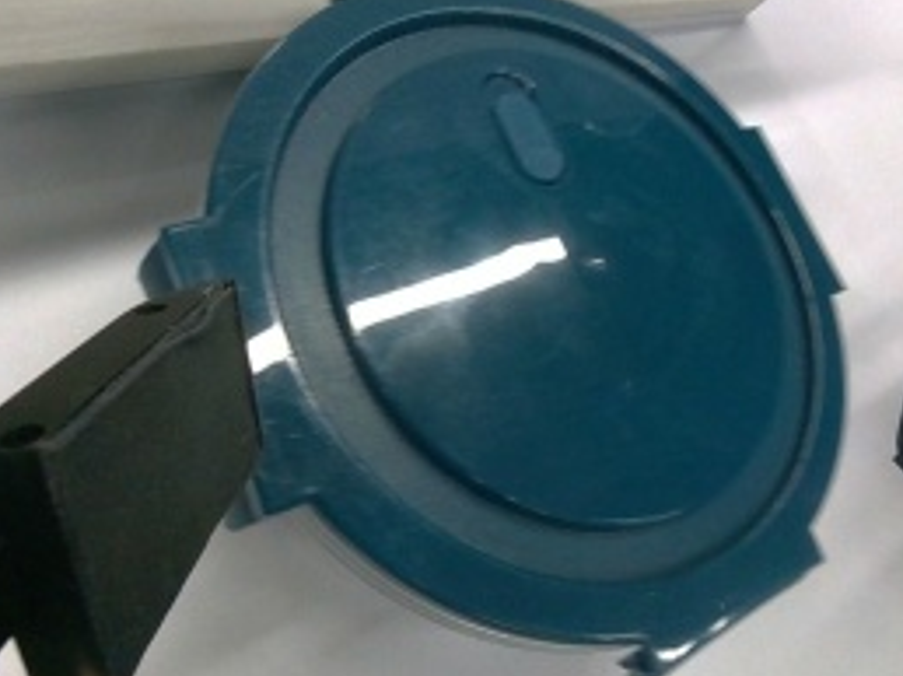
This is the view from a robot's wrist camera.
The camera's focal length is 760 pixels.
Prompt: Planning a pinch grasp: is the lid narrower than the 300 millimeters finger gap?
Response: Yep

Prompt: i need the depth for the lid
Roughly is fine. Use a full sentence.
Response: The lid is at a depth of 152 millimeters.

